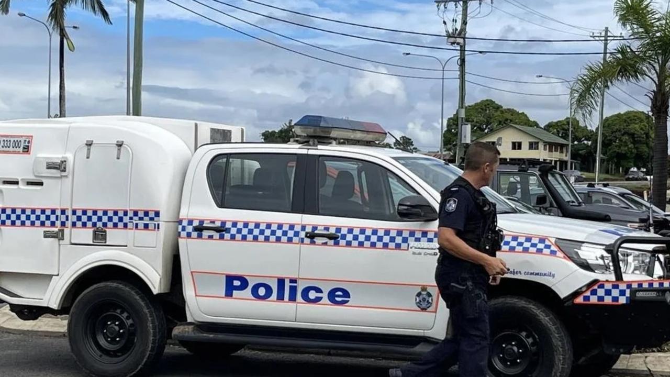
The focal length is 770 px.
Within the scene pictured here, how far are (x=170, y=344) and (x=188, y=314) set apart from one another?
216cm

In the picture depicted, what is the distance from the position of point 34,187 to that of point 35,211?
211 mm

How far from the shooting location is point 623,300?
17.2ft

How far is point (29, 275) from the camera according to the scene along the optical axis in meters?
6.61

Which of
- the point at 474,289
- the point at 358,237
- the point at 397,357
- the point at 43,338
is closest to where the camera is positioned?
the point at 474,289

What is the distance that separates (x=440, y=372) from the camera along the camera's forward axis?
530 cm

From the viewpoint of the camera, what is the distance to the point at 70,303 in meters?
6.66

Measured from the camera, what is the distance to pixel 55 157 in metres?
6.50

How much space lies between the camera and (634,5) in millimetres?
13703

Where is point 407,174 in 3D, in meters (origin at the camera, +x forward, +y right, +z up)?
(5.94, 0.56, 0.11)

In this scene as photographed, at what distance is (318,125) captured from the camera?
6.38 meters

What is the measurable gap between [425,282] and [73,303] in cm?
310

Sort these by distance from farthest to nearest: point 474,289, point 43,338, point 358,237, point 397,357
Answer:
point 43,338 > point 397,357 > point 358,237 > point 474,289

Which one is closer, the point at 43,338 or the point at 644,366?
the point at 644,366

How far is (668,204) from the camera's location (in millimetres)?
29562

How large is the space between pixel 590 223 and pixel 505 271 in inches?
63.6

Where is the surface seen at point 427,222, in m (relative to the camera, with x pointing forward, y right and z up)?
(5.66, 0.68, -0.25)

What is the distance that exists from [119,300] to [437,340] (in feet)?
8.61

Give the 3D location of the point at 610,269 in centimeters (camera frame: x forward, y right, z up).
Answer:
(532, 190, -56)

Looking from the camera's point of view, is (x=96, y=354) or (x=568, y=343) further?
(x=96, y=354)

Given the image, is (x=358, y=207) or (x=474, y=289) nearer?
(x=474, y=289)

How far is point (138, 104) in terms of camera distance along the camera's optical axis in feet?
43.1

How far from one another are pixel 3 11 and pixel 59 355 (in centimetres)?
2180
